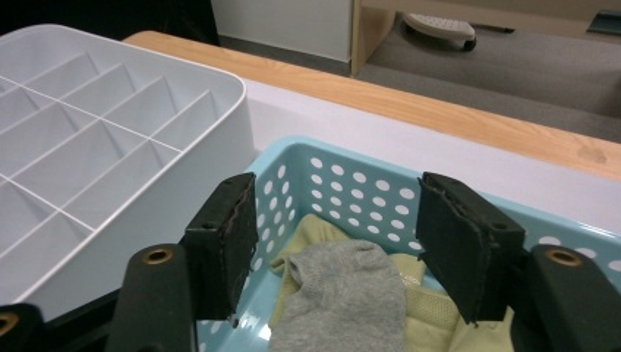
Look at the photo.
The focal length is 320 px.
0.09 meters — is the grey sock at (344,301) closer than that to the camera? No.
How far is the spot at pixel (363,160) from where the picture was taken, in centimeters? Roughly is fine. Approximately 19 centimeters.
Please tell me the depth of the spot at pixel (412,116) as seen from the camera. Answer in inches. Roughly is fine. Approximately 15 inches.
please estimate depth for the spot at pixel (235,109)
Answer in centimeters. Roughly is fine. Approximately 24 centimeters.
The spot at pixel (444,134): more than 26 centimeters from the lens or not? Yes.
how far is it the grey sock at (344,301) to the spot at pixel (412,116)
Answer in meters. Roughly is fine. Approximately 0.26 meters.
